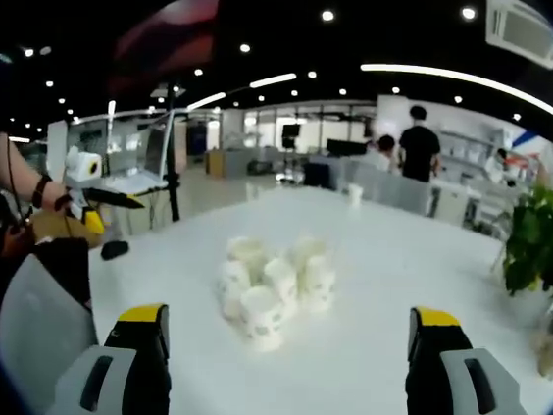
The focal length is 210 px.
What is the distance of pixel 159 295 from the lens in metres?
0.347

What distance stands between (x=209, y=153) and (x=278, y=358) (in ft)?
17.332

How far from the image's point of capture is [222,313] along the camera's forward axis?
326 millimetres

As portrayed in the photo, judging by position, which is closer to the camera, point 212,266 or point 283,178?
point 212,266

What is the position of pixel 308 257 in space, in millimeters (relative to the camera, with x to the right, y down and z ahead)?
(58, 91, 368)

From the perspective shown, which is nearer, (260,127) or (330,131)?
(330,131)

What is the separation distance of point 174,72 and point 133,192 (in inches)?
16.11

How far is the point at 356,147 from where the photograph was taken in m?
4.584

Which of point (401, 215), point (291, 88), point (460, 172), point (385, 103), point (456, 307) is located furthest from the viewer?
point (291, 88)

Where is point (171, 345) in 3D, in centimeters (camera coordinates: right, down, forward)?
(-16.9, 21.2, 24.1)

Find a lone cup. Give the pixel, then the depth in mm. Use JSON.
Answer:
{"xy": [355, 192], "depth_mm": 946}

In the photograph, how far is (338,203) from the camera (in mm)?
992

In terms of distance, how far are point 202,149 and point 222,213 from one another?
5.228 meters

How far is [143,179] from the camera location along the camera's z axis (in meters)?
0.711

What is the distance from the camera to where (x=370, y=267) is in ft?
1.536

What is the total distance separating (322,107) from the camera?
17.034ft

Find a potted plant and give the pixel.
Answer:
(546, 242)

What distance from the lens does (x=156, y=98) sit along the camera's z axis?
4.411 m

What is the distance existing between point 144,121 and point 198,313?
18.767 feet
